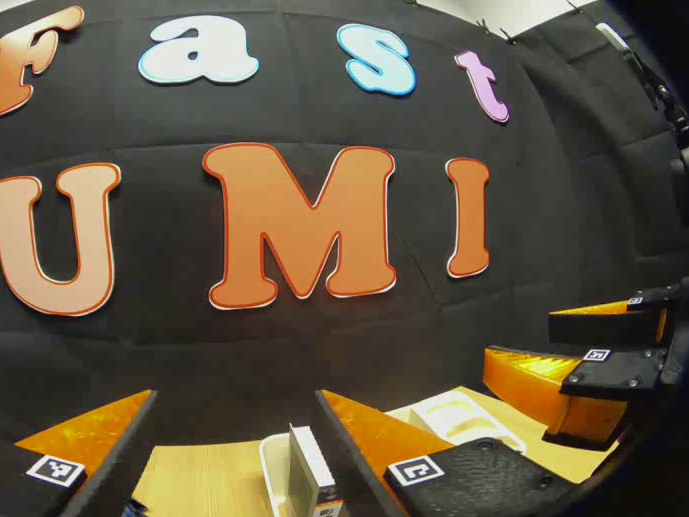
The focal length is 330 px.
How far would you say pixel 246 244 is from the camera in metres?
0.52

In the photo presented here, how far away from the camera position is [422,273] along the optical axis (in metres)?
0.70

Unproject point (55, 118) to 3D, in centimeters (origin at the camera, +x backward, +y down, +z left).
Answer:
(-35.1, -30.5, 50.1)

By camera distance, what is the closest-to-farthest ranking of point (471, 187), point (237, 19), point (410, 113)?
point (237, 19) < point (410, 113) < point (471, 187)

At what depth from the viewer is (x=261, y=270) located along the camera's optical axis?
538mm

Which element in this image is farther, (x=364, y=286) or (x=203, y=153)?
(x=364, y=286)

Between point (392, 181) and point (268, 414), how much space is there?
0.61 metres

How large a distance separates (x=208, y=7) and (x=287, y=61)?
240 millimetres

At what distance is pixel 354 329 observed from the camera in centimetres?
65.0

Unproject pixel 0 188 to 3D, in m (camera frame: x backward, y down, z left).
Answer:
(-0.319, -0.153, 0.622)

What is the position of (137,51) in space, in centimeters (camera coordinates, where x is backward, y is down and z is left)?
(-39.7, -46.6, 35.2)

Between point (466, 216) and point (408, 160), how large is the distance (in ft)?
0.72

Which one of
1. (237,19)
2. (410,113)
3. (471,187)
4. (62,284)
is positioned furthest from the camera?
(471,187)

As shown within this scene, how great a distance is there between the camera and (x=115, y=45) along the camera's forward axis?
1.228 feet

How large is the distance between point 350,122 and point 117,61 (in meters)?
0.49

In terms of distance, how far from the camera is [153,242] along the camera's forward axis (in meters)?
0.46

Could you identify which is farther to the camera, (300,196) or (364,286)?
(364,286)

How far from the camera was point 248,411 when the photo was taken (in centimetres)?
58.9

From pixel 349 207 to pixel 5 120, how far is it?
738 millimetres

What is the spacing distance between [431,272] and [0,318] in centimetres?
95.0

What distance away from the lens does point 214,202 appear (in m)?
0.49

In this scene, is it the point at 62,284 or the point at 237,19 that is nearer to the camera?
the point at 62,284

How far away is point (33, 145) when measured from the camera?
1.114 feet
